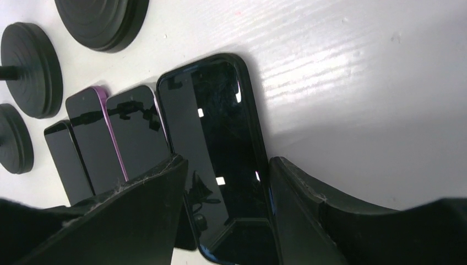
Would the dark phone near (131,109) be cut away before the middle if you cropped the photo bit by bit from its right side? No
Suppose the dark phone near (131,109) and the black phone near (205,91) switched positions. On which side of the black phone near (205,91) would the dark phone near (131,109) then be, left or right? Right
